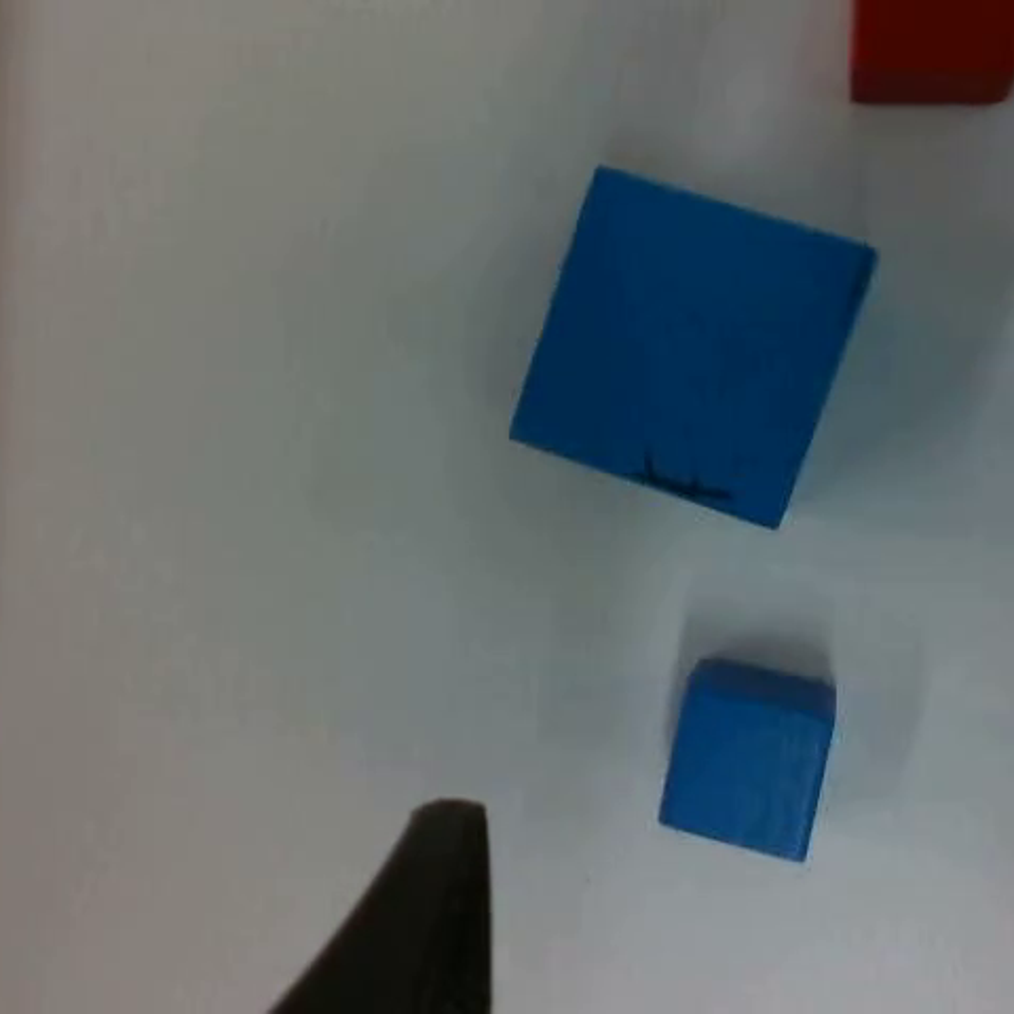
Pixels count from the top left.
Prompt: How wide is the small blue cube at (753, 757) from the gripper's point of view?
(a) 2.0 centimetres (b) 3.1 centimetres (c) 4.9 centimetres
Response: b

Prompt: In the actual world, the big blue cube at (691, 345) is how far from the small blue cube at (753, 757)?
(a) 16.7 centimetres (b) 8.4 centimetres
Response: b

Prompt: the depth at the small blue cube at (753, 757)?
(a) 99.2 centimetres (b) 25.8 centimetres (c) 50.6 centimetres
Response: b

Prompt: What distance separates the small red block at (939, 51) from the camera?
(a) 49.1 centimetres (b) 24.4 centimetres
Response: b

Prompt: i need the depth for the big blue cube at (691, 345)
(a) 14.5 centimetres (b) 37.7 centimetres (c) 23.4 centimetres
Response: c

